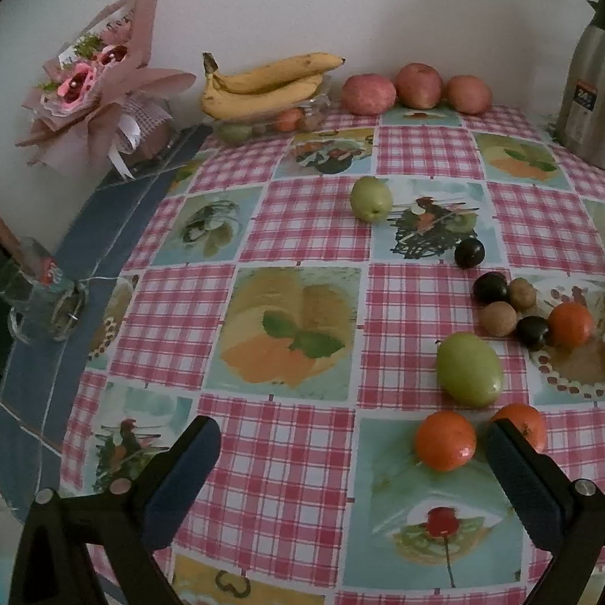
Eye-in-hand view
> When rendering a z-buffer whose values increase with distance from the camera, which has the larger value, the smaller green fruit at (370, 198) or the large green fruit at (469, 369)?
The smaller green fruit
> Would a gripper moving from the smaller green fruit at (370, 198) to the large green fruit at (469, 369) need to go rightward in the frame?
Yes
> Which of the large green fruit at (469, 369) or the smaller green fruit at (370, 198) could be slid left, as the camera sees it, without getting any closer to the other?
The smaller green fruit
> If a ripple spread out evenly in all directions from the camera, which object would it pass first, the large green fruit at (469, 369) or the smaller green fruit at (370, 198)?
The large green fruit
